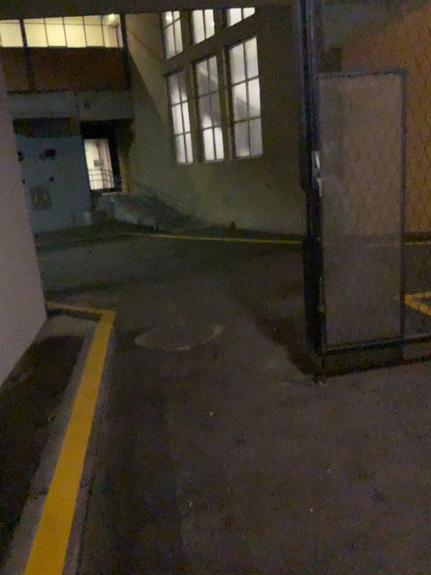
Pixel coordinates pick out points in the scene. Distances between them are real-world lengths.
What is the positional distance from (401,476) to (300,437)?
573 mm

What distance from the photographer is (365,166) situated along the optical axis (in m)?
3.12

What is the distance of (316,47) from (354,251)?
1316mm

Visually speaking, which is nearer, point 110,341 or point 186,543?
point 186,543

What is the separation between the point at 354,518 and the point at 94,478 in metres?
1.27

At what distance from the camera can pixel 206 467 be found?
250 cm

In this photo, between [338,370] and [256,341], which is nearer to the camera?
[338,370]

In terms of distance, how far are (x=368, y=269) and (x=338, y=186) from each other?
0.61 meters

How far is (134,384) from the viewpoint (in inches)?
141

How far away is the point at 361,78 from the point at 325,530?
8.35 ft

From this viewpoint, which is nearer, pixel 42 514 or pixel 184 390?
pixel 42 514

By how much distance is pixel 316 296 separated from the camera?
3.27 m

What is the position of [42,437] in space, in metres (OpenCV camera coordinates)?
(-1.00, 0.92, 2.82)

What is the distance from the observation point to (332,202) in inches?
125

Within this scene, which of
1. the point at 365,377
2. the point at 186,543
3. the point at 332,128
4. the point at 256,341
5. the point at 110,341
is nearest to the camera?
the point at 186,543

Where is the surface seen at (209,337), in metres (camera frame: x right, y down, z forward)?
(-0.05, 0.51, 4.41)

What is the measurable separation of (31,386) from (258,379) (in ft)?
5.45

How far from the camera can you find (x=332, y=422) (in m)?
2.82

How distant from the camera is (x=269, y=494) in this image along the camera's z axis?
2.23 metres

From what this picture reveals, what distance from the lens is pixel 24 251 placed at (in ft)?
14.9

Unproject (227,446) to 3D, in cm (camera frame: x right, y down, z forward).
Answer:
(7, 91, 266)

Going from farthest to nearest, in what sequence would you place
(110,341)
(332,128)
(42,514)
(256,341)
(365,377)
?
(110,341) > (256,341) > (365,377) > (332,128) > (42,514)

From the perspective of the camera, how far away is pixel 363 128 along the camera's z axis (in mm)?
3070
